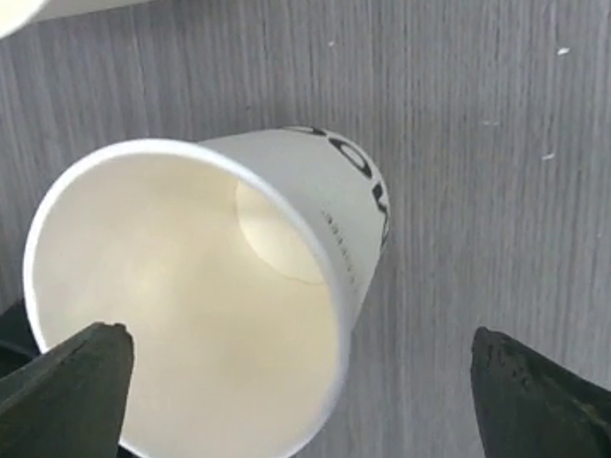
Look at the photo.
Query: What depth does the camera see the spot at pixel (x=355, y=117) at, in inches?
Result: Around 10 inches.
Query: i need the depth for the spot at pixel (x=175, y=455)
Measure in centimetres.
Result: Looks like 18 centimetres.
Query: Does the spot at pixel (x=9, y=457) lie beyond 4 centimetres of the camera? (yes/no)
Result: Yes
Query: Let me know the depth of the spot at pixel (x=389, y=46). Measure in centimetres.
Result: Maybe 24 centimetres.
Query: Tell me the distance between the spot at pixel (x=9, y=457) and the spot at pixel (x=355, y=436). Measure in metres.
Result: It's about 0.21 metres.
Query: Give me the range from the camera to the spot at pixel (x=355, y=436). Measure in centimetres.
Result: 29 centimetres, roughly.
